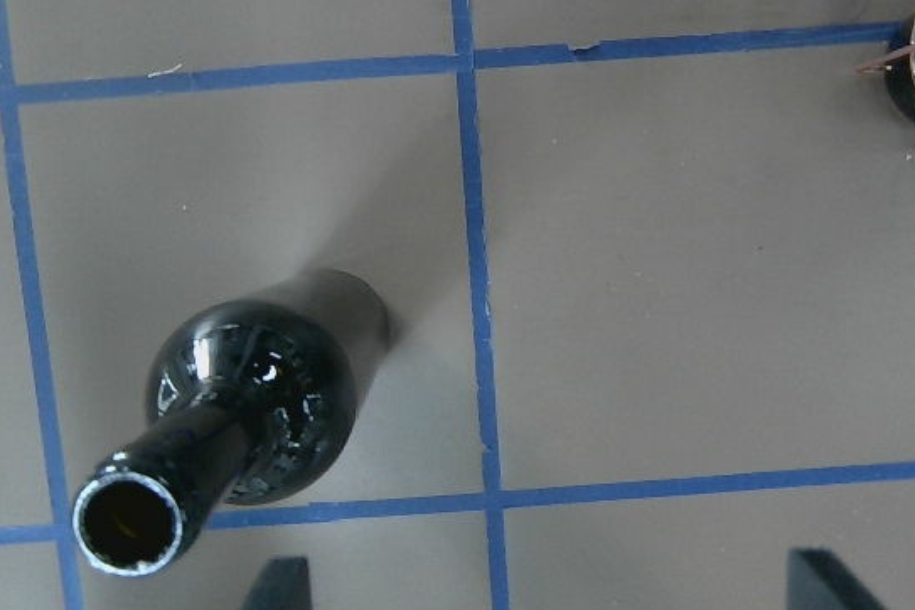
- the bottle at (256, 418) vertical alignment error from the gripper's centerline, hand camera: 1.0 cm up
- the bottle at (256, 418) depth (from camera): 23.7 cm
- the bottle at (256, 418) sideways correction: 8.2 cm left
